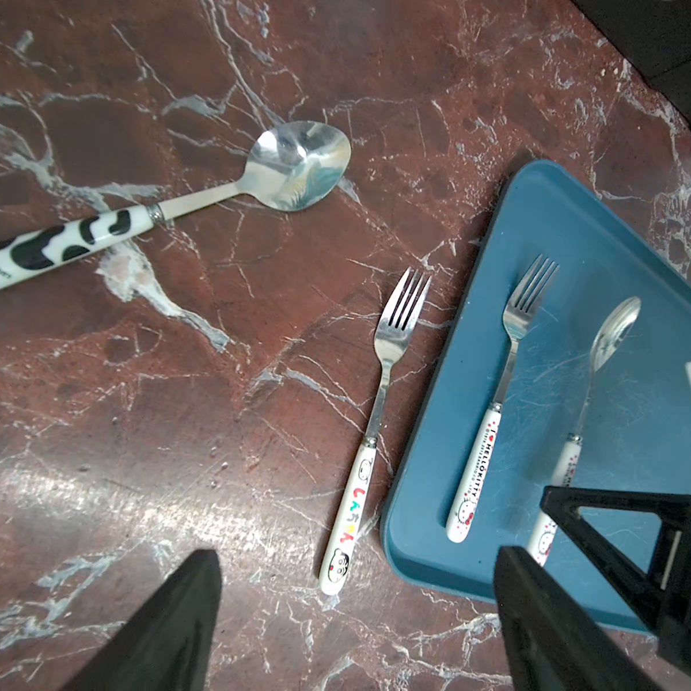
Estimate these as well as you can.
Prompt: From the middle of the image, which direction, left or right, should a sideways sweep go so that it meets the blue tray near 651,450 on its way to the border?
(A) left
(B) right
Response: (B)

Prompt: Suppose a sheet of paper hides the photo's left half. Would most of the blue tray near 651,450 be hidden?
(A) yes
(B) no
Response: (B)

